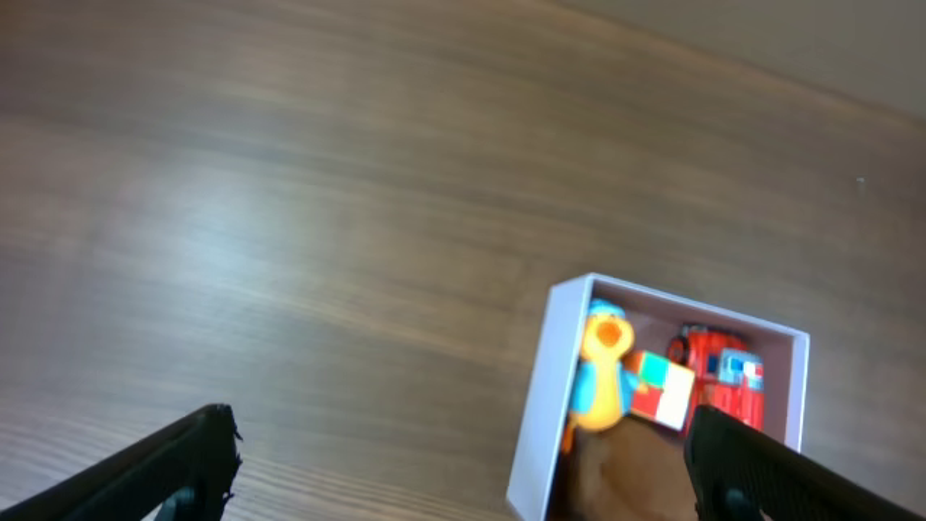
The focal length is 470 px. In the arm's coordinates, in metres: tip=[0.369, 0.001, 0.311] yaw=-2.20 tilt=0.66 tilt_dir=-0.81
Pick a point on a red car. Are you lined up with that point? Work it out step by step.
Red car: at (709, 348)
Where the gripper would land if it went straight down: (411, 371)
Error right in the picture: about 0.253 m
Error up in the picture: about 0.022 m
Picture right, in the arm's axes = (cos(yaw), sin(yaw)) = (cos(-2.20), sin(-2.20)) = (-0.589, -0.808)
Picture up, in the arm's axes = (-sin(yaw), cos(yaw)) = (0.808, -0.589)
Move = error right * picture right + error up * picture up = 0.253 * (-0.589, -0.808) + 0.022 * (0.808, -0.589) = (-0.131, -0.217) m
New position = tip + move = (0.369, 0.001) + (-0.131, -0.217) = (0.238, -0.216) m
Distance to move = sqrt((-0.131)^2 + (-0.217)^2) = 0.253 m
Lined up (within 0.02 m)? 0.253 >= 0.02, so no
